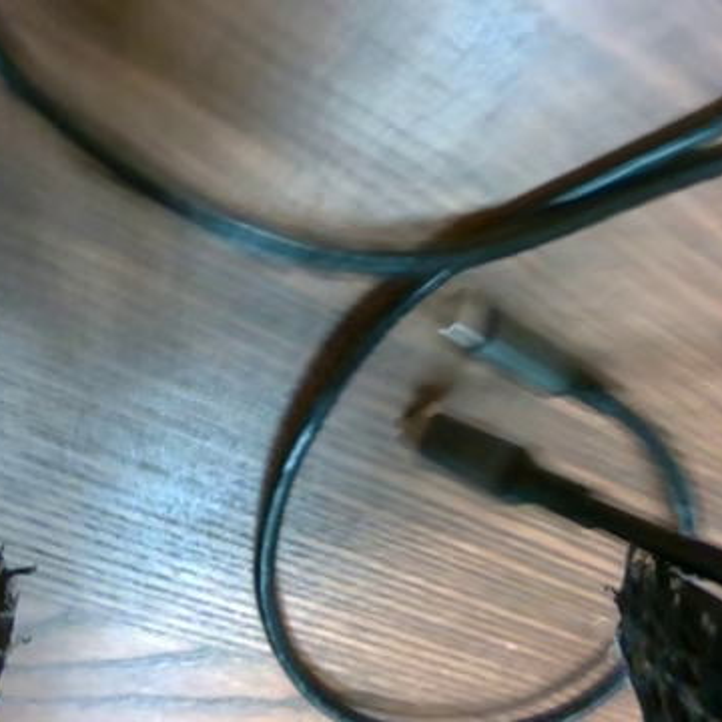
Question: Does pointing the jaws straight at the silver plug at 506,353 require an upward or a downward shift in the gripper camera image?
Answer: up

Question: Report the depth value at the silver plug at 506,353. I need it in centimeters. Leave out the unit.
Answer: 13.1

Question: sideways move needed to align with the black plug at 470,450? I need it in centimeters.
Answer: right 3.1

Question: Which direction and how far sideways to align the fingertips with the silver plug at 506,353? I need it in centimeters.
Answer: right 3.7

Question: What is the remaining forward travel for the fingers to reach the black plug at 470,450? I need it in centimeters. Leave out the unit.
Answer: 4.4

